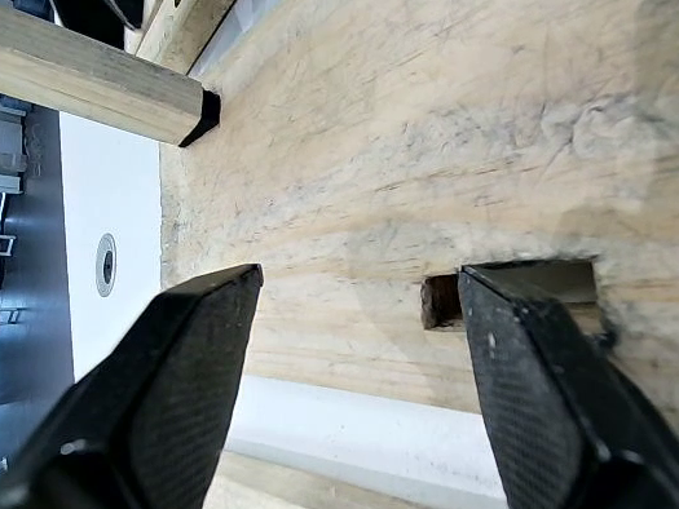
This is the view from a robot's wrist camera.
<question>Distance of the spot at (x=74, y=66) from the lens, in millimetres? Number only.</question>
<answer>172</answer>
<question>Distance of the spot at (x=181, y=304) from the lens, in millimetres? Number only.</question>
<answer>71</answer>
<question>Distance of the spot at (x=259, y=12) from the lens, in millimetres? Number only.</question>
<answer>191</answer>
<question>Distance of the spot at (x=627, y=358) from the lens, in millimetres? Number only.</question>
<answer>72</answer>
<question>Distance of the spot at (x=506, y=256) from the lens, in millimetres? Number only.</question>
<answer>90</answer>
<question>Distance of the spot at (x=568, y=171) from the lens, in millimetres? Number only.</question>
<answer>81</answer>
